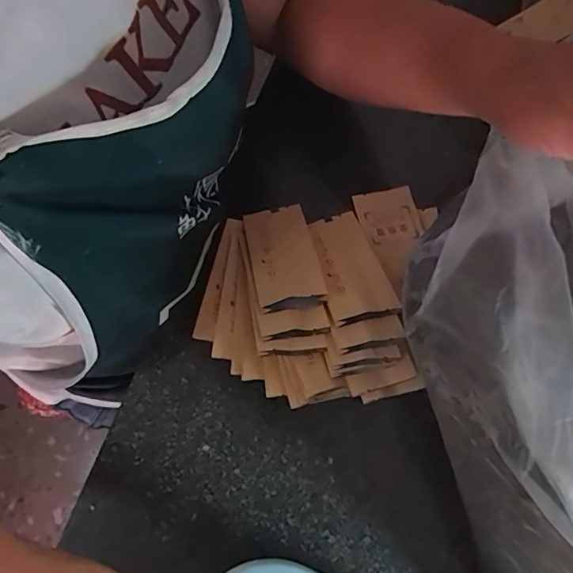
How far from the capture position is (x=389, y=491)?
0.360 m

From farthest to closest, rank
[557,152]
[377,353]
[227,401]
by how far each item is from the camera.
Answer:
[227,401], [377,353], [557,152]

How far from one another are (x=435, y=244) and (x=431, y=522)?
0.221 meters

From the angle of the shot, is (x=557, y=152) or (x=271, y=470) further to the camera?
(x=271, y=470)

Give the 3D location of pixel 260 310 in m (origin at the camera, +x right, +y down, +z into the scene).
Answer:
(-0.019, 0.018, 0.341)

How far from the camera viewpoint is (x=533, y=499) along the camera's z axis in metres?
0.232

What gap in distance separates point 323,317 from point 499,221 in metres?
0.137

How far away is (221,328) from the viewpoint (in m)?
0.375

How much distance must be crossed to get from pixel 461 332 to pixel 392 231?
15.7 cm

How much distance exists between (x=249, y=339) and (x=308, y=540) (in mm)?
158

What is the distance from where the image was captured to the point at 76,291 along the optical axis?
25.1cm

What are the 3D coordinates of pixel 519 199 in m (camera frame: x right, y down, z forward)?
(0.131, -0.049, 0.260)

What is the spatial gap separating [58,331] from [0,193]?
0.097m

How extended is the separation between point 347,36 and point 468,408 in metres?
0.258

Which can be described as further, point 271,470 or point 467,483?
point 271,470

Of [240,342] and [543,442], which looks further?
[240,342]

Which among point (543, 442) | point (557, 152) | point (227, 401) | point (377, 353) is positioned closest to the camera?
point (557, 152)

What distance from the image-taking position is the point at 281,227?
397 mm

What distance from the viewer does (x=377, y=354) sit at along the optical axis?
33.6 centimetres

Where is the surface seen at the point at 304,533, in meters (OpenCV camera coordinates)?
(0.014, 0.189, 0.353)

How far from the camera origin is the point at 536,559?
24.6cm

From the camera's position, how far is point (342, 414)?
375mm

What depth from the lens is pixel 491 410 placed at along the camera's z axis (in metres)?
0.249
